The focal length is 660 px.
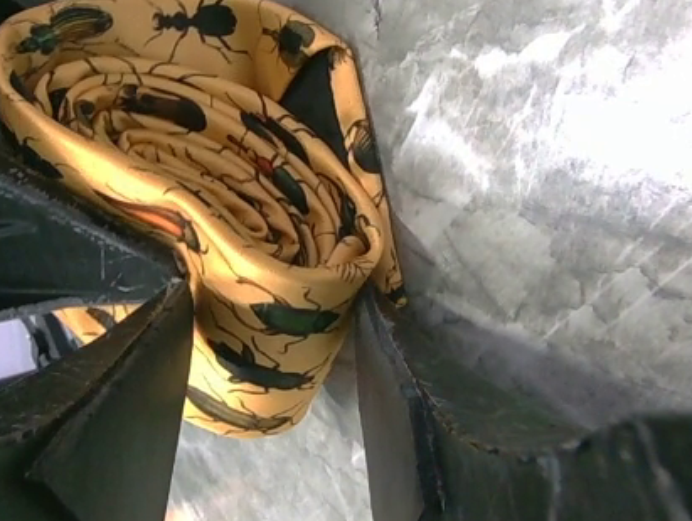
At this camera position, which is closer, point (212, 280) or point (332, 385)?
point (212, 280)

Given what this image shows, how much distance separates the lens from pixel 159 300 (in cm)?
13.1

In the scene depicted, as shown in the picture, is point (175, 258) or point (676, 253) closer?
point (676, 253)

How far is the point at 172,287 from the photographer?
13.7 centimetres

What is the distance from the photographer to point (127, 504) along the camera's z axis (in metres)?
0.095

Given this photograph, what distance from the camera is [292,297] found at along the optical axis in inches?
5.12

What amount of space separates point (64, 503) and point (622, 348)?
3.17 inches

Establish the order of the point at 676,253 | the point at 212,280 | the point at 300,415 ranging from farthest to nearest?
the point at 300,415 → the point at 212,280 → the point at 676,253

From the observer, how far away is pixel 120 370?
0.309 feet

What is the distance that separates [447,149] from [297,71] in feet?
0.157

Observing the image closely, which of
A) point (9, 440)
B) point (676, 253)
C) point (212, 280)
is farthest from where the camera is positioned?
point (212, 280)

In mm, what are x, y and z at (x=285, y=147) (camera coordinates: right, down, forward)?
(-14, -25, 146)

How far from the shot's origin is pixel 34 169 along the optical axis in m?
0.132

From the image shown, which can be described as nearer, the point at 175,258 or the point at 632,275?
the point at 632,275

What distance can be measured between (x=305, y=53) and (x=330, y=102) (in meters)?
0.013

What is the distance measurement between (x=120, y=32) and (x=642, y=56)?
0.374 feet

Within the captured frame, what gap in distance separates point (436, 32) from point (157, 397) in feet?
0.268

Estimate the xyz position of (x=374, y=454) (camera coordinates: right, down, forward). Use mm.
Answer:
(5, 33, 115)

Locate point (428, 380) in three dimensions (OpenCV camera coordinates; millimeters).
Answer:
(11, 16, 93)

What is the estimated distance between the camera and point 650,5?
0.290 feet

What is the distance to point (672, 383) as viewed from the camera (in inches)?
3.90

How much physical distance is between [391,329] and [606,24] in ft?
0.188

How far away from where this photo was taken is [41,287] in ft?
0.488
